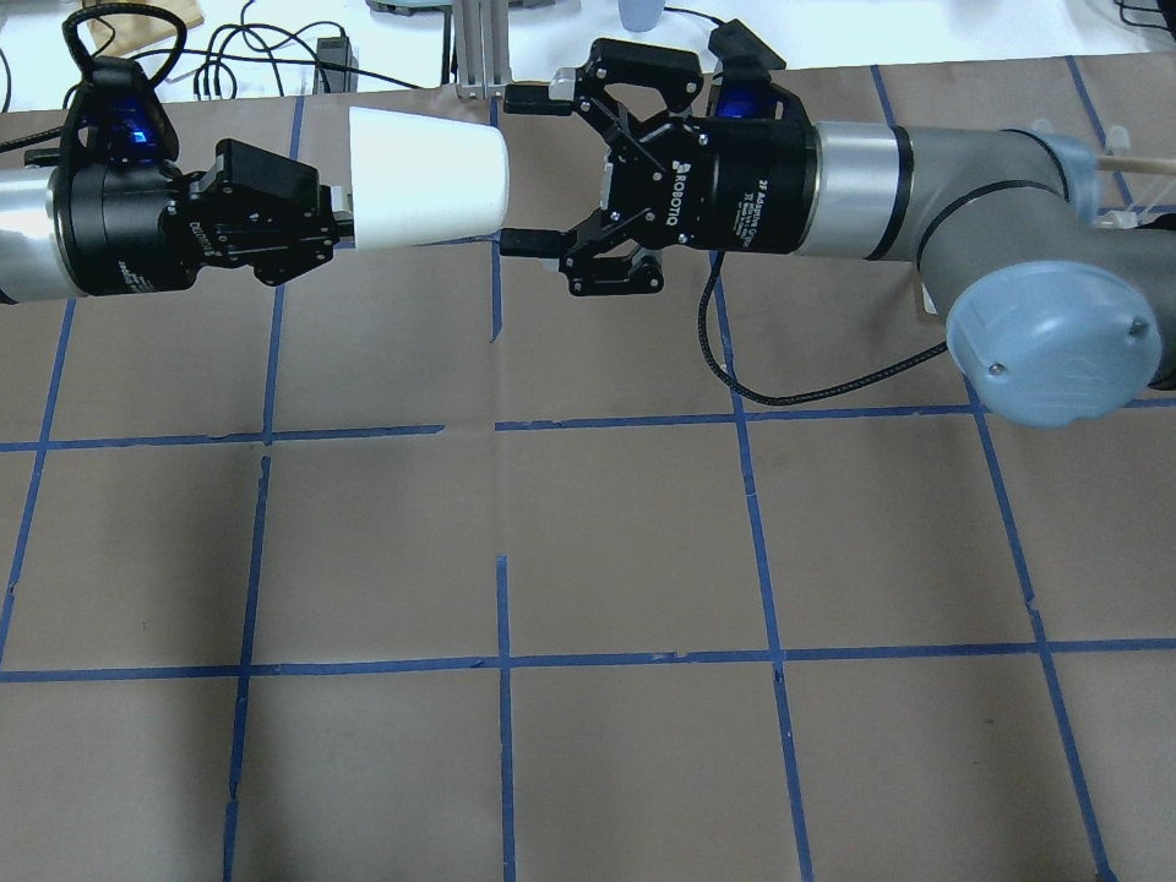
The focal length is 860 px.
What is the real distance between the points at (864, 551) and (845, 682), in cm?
12.6
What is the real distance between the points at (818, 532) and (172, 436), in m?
0.662
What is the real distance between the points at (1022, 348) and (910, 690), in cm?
48.2
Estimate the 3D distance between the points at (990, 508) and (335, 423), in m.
0.654
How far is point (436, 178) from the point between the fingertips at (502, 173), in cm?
6.7
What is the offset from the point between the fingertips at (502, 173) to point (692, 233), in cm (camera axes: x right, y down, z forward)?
10.9, 3.8, -1.2
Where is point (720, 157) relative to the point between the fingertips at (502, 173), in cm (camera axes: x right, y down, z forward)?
11.7, 0.5, -4.3
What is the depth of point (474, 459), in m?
0.869
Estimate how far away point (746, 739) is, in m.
0.747
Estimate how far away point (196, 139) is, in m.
1.079
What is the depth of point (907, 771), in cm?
73.3
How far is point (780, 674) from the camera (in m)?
0.769
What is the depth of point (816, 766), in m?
0.735
